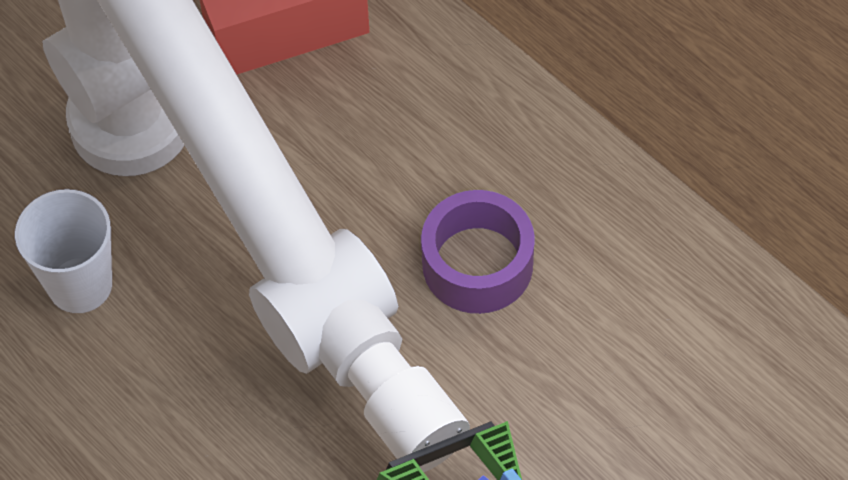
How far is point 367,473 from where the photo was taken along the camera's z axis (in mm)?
1917

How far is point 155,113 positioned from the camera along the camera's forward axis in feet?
6.72

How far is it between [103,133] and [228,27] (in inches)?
5.96

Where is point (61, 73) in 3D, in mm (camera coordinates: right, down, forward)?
(-324, -149, 1990)

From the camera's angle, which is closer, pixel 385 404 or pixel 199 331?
pixel 385 404

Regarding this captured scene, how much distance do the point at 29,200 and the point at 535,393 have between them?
0.51 m

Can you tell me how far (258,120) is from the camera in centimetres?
183.5

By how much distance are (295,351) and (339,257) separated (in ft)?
0.29

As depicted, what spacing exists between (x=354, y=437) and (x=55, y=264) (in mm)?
321

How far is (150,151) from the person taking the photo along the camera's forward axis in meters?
2.04

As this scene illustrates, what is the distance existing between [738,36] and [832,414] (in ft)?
4.65

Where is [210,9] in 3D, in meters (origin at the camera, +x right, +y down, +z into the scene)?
(-0.198, -0.214, 2.064)

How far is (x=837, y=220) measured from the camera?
311.8cm

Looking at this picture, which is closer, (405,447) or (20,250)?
(405,447)

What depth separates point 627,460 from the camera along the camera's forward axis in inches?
75.54

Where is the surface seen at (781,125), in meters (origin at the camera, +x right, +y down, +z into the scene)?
(0.514, -0.165, 3.197)

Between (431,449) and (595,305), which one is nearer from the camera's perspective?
(431,449)

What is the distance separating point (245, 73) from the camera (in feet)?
6.97

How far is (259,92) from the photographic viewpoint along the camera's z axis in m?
2.11

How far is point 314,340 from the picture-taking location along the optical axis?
1851 millimetres

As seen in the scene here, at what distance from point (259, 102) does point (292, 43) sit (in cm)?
6.5
